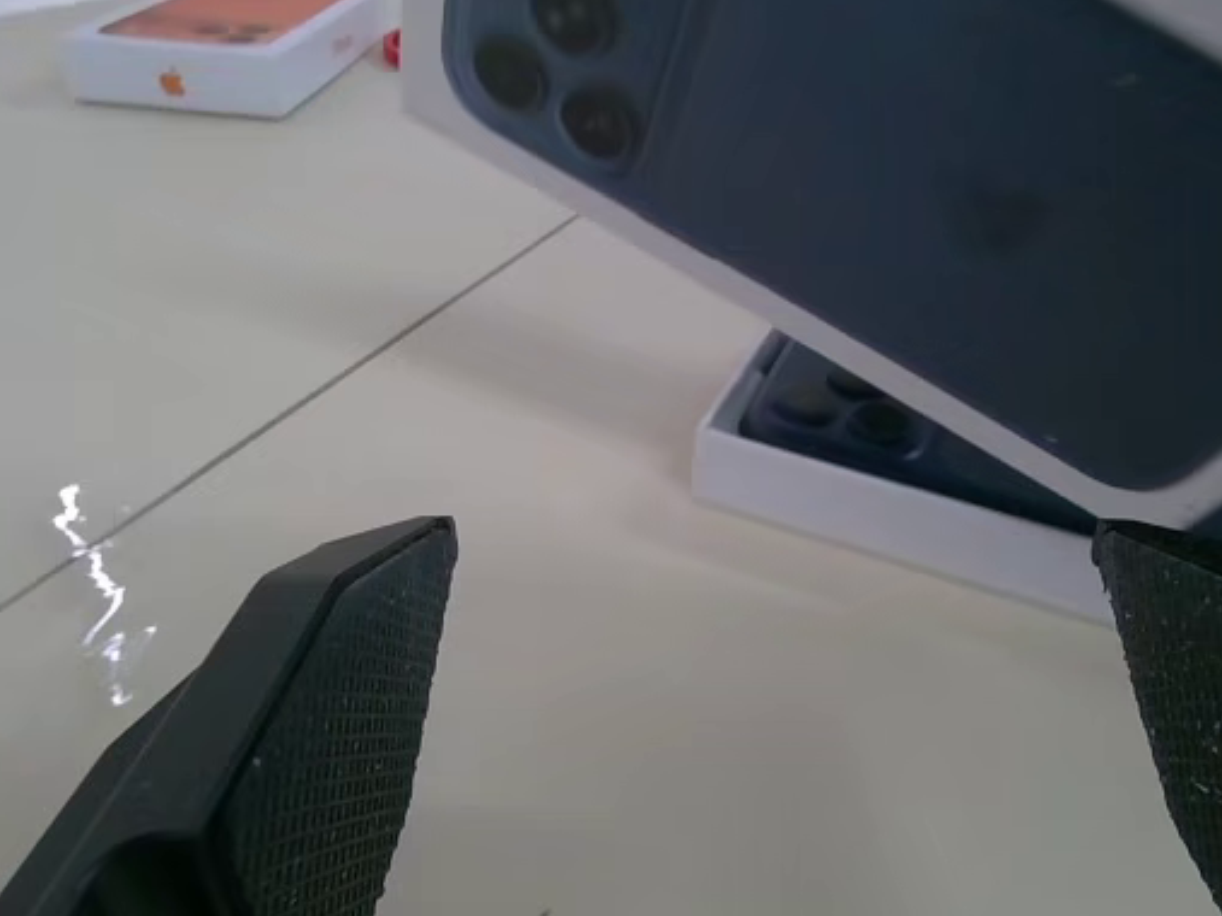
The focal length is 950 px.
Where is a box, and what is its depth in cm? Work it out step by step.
Pixel: (244, 42)
Edge pixels: (76, 30), (360, 53)
Apparent size = √((360 − 76)² + (53 − 30)²) = 285 px
True size ≈ 13.2 cm
Distance from the camera = focal length × true size ÷ apparent size = 950 × 13.2 ÷ 285 = 44.0 cm
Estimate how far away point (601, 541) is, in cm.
22.0
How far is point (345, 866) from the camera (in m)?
0.072
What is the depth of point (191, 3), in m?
0.474
